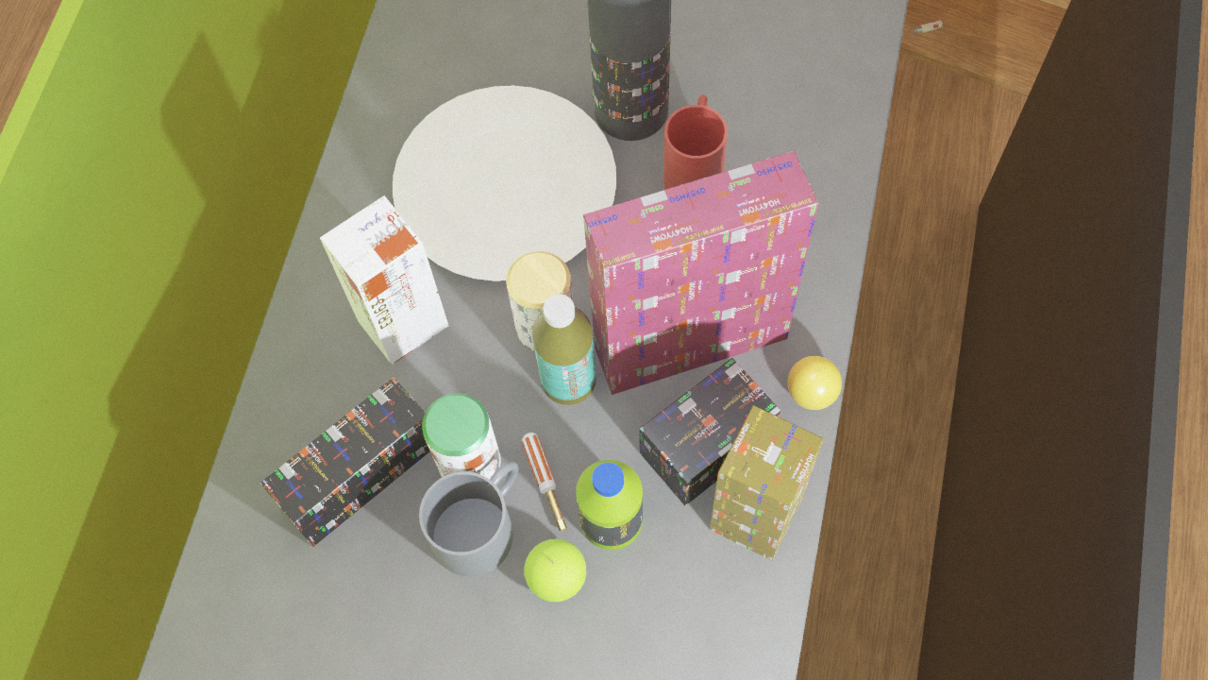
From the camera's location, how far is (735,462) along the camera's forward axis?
49.37 inches

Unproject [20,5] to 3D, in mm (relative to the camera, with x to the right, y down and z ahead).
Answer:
(-1134, -650, 2684)

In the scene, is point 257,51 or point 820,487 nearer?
point 820,487

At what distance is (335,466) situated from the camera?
1.374m

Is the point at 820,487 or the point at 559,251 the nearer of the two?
the point at 820,487

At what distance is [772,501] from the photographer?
124.9cm

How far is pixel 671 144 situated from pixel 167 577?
2.856 feet

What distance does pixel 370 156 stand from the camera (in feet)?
5.309

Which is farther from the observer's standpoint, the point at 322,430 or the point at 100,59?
the point at 322,430

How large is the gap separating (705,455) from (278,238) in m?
0.839

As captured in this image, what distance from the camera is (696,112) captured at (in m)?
1.519

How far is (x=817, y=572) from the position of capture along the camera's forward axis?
2.190 metres

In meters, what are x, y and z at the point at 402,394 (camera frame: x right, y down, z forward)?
(-0.205, 0.055, 1.403)

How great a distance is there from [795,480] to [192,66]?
843 millimetres

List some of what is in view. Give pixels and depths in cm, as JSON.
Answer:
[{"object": "box", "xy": [763, 482], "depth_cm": 124.6}]

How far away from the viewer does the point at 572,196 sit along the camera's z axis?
1.582 metres

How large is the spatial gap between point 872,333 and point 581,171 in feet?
3.019

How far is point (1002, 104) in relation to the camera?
2530 mm
